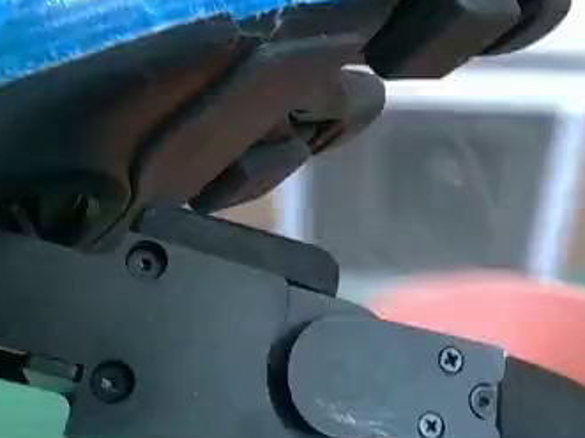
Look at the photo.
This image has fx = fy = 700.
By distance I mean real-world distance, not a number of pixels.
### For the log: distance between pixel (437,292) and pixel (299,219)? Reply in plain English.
A string stretched from pixel (437,292) to pixel (299,219) would measure 116.3 cm.

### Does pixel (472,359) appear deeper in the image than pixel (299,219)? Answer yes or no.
no

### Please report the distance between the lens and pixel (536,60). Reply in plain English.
Pixel (536,60) appears at a camera distance of 103.3 cm.

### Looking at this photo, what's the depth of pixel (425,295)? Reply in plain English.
Looking through the camera, pixel (425,295) is about 32.9 cm away.

